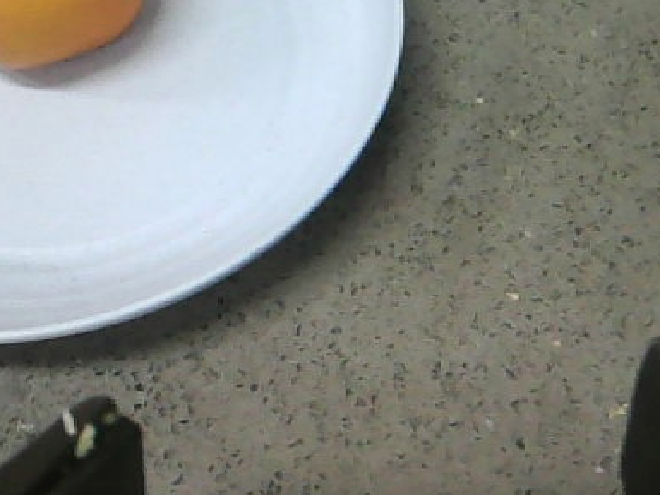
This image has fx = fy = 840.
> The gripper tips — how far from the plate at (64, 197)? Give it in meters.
I'd put it at 0.181 meters.
